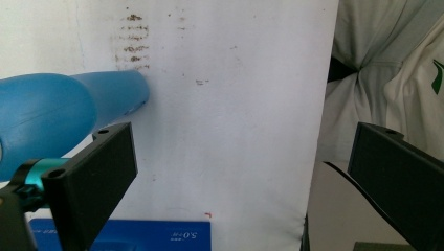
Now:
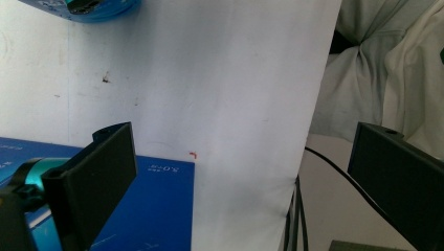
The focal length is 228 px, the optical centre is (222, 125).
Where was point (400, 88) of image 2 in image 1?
[401, 116]
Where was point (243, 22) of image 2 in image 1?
[240, 99]
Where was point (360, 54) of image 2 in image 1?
[359, 84]
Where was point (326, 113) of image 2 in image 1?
[330, 144]
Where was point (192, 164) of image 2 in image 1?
[207, 223]
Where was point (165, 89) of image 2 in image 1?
[178, 164]
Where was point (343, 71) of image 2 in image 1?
[343, 103]
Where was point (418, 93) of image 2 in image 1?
[419, 121]
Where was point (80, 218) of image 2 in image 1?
on the gripper
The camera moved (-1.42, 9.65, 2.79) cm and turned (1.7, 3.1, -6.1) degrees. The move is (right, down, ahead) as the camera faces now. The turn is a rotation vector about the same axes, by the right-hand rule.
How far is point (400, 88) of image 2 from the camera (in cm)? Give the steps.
Match in image 1: (401, 116)
Lens distortion: small
Corrected for the turn = (401, 116) rotated by (-1.7, -3.1, 6.1) degrees = (382, 141)
Disparity in y = 141 - 88 = 53 px
Pixels from centre = 141 - 125 = 16 px
Depth = (focal length · move down - pixels from centre · move ahead) / disparity = (228 · 9.65 - 16 · 2.79) / 53 = (2200.2 - 44.64) / 53 = 2155.56 / 53 = 40.7 cm
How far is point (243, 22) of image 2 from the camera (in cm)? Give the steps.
Match in image 1: (240, 99)
Lens distortion: small
Corrected for the turn = (240, 99) rotated by (-1.7, -3.1, 6.1) degrees = (230, 107)
Disparity in y = 107 - 22 = 85 px
Pixels from centre = 107 - 125 = -18 px
Depth = (focal length · move down - pixels from centre · move ahead) / disparity = (228 · 9.65 - (-18) · 2.79) / 85 = (2200.2 - (-50.22)) / 85 = 2250.42 / 85 = 26.5 cm
